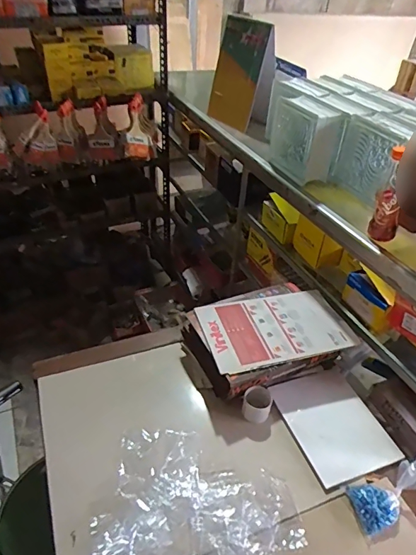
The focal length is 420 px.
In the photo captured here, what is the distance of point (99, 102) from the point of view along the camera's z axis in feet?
5.401

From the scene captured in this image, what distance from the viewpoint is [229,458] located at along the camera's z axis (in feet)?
2.786

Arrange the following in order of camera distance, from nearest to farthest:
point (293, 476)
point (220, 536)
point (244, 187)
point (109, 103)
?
point (220, 536) < point (293, 476) < point (244, 187) < point (109, 103)

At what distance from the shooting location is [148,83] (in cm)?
189.8

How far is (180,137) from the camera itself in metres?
2.127

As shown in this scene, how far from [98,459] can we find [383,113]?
1069 mm

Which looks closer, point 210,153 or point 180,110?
point 210,153

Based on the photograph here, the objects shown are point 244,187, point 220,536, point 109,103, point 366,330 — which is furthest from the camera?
point 109,103

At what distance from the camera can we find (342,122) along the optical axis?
1.054 metres

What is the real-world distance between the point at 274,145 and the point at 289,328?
0.559 metres

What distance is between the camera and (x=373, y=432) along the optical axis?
3.023 ft

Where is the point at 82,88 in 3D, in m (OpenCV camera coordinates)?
(-0.505, -0.761, 1.681)

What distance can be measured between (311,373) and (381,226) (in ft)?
1.262

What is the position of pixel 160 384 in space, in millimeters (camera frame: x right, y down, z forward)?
(-114, 258, 1014)

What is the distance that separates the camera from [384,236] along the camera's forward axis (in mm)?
932

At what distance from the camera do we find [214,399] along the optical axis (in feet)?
3.102

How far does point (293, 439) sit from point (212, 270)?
106.7 centimetres

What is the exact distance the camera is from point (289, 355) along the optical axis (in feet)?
3.065

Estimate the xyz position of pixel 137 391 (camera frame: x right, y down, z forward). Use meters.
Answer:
(-0.170, 0.274, 1.010)

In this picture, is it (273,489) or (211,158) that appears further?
(211,158)

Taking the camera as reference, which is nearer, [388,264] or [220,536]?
[220,536]

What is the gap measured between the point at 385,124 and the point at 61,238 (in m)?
1.766

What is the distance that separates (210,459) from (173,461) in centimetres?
7.4
